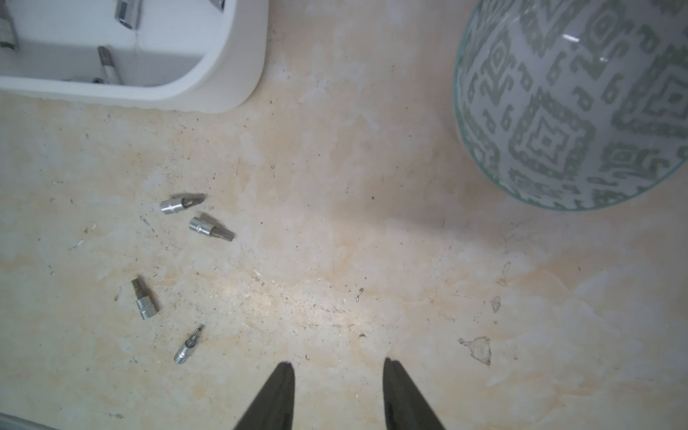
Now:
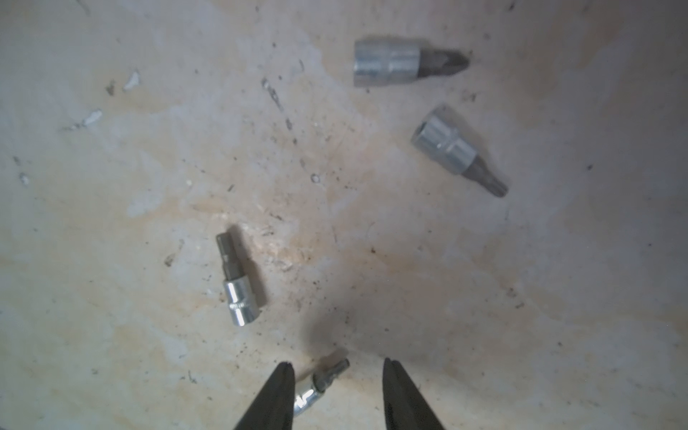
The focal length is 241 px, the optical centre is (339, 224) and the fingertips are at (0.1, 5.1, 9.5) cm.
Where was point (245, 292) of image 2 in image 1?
[146, 303]
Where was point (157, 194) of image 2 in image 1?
[108, 268]
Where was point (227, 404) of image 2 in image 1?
[154, 372]
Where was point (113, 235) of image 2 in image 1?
[91, 291]
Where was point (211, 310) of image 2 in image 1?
[138, 319]
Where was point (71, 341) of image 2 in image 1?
[75, 353]
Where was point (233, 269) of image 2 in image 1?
[139, 293]
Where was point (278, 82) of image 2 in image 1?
[146, 216]
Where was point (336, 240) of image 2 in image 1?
[182, 272]
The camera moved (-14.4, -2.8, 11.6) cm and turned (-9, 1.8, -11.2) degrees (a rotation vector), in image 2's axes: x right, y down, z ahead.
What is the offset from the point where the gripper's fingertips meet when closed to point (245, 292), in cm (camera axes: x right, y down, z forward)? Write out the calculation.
Match in image 1: (146, 303)
Lens distortion: small
Corrected for the turn = (146, 303) rotated by (9, -1.8, 11.2) degrees = (130, 225)
Disparity in x = 130 - 245 = -115 px
Pixels from centre = 130 - 339 = -209 px
Depth = (focal length * move right - pixels from centre * move ahead) / disparity = (241 * (-14.4) - (-209) * 11.6) / (-115) = (-3470.4 - (-2424.4)) / (-115) = -1046 / (-115) = 9.1 cm
Right of the camera ~ -3.5 cm
Down from the camera ~ 2.4 cm
From the fingertips = (right, down, depth) - fingertips = (-3.5, 2.4, 9.1) - (0.1, 5.1, 9.5) = (-3.6, -2.7, -0.4) cm
Between the fingers? no
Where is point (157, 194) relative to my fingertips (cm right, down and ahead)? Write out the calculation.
Match in image 1: (108, 268)
Lens distortion: small
Corrected for the turn = (108, 268) rotated by (9, -1.8, 11.2) degrees = (93, 183)
Disparity in x = 93 - 157 = -64 px
Pixels from centre = 93 - 339 = -246 px
Depth = (focal length * move right - pixels from centre * move ahead) / disparity = (241 * (-14.4) - (-246) * 11.6) / (-64) = (-3470.4 - (-2853.6)) / (-64) = -616.8 / (-64) = 9.6 cm
Right of the camera = (x - centre x) * depth / focal length = (157 - 339) * 9.6 / 241 = -7.2 cm
Down from the camera = (y - centre y) * depth / focal length = (194 - 224) * 9.6 / 241 = -1.2 cm
From the fingertips = (right, down, depth) - fingertips = (-7.2, -1.2, 9.6) - (0.1, 5.1, 9.5) = (-7.3, -6.3, 0.1) cm
Between the fingers? no
